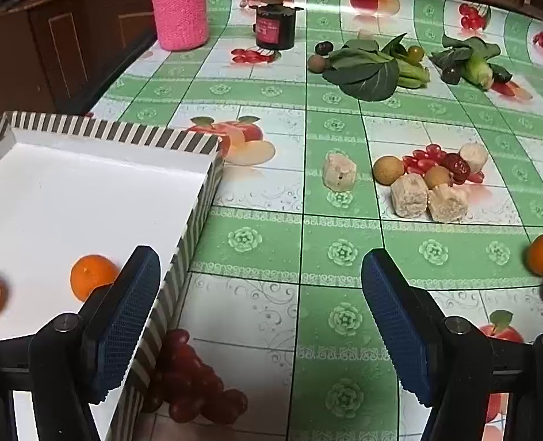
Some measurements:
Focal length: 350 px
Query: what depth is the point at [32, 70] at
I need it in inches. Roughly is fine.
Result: ~44 inches
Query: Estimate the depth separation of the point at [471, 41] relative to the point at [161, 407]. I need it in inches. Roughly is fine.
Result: ~11 inches
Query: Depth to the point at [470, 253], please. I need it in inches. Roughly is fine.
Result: ~9 inches
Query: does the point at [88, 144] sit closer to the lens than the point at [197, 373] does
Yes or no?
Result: No
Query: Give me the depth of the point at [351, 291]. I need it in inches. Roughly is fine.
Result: ~9 inches
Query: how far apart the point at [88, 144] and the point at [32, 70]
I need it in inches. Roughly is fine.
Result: ~51 inches
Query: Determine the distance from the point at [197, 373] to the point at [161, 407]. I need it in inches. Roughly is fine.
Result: ~1 inch
